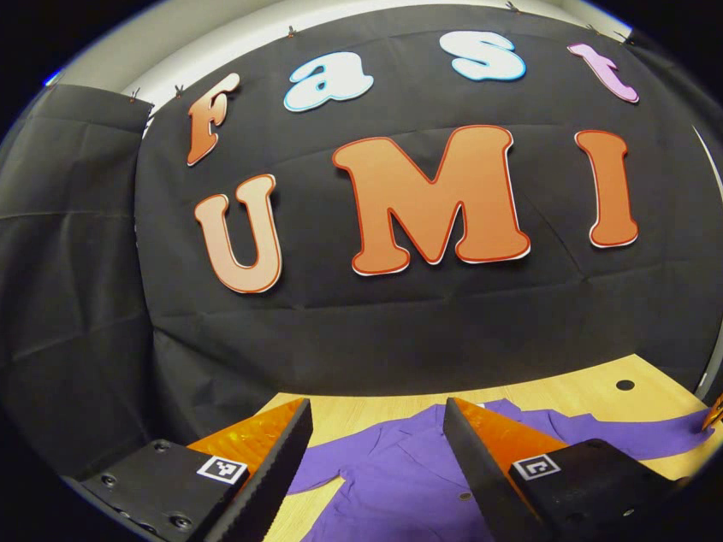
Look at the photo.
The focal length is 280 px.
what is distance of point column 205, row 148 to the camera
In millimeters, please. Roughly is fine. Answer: around 679 millimetres
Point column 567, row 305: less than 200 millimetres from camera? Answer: no
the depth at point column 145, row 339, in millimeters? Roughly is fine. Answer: around 761 millimetres
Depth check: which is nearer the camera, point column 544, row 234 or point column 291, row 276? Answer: point column 544, row 234
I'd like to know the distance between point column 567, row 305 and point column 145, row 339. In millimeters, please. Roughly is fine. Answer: around 1329 millimetres
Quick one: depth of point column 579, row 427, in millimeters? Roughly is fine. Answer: around 343 millimetres
